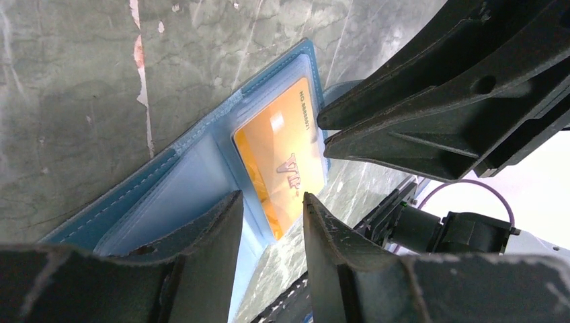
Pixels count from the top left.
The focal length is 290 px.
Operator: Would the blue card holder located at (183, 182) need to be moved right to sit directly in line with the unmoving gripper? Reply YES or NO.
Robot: YES.
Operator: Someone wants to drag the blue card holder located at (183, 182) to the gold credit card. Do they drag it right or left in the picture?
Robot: Right.
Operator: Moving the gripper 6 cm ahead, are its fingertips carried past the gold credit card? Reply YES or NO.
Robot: YES.
